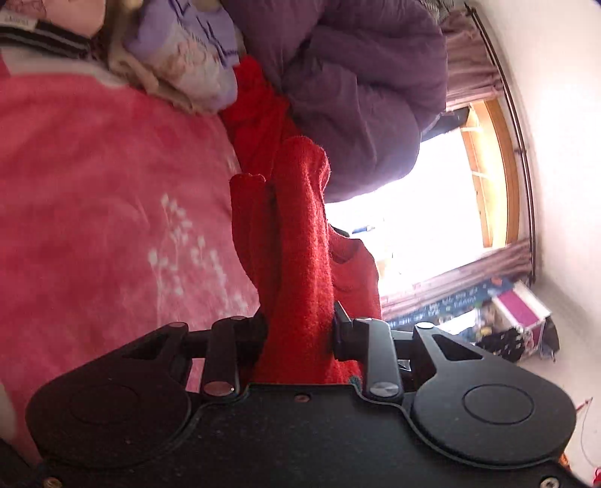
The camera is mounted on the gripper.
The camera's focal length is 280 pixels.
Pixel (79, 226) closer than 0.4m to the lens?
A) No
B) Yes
B
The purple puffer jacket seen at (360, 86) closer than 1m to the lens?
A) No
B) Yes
B
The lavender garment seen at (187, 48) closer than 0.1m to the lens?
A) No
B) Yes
A
